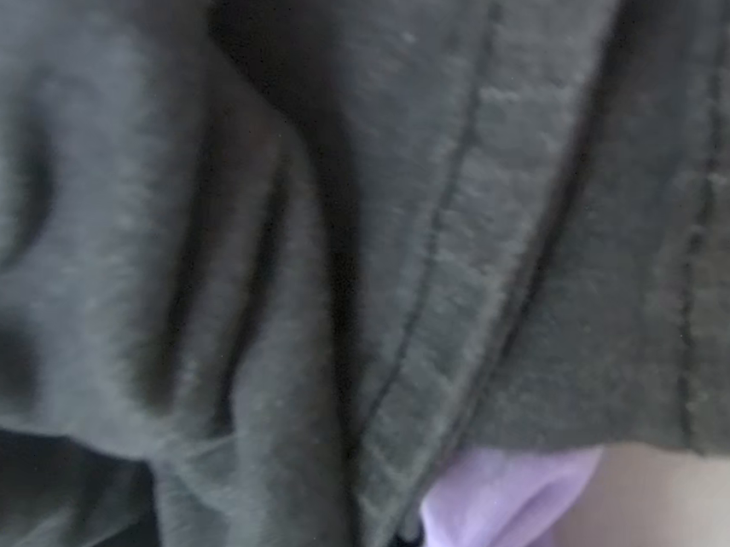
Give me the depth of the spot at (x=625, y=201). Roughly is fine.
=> roughly 7 cm
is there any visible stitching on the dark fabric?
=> yes, there are stitched lines
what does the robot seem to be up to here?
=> it looks like it's handling some clothes or fabric, maybe sorting or folding them.
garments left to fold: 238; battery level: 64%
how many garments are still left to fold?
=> there are 238 garments left to fold.
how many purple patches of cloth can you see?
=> one
